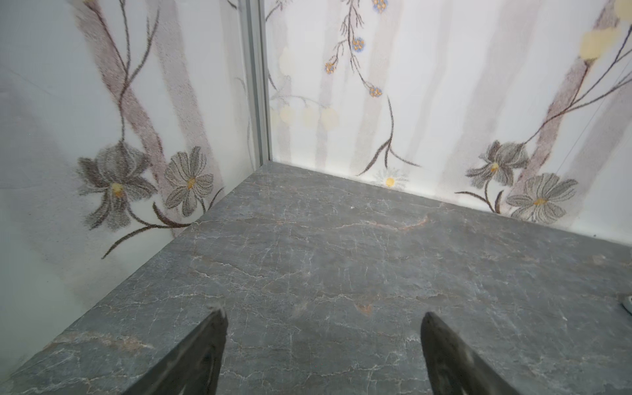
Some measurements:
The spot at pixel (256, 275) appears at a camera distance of 0.284 metres.
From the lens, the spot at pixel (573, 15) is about 0.317 metres away.
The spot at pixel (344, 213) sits 0.397 metres from the camera.
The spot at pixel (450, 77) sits 0.392 metres from the camera.
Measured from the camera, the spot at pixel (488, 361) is 0.223 metres away.
